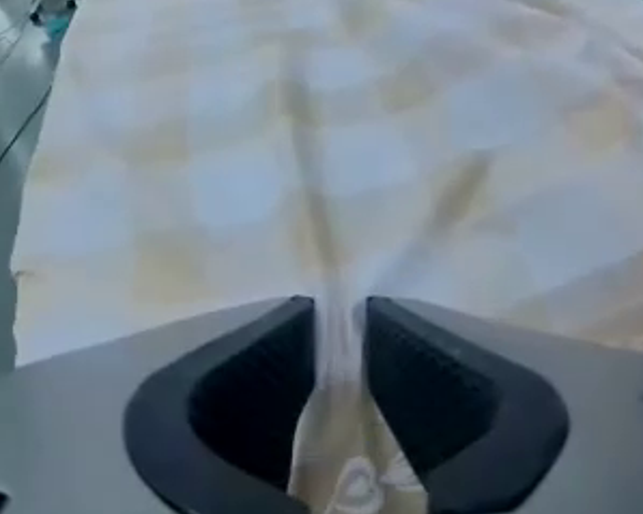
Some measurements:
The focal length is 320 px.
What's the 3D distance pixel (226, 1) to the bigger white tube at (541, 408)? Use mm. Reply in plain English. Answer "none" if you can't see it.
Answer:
none
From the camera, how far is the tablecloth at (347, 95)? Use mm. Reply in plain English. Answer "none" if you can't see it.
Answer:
Looks like 165 millimetres.
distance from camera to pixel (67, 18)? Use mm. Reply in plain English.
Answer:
It's roughly 1371 millimetres from the lens.
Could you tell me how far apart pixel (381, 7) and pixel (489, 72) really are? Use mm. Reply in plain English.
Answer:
~103 millimetres
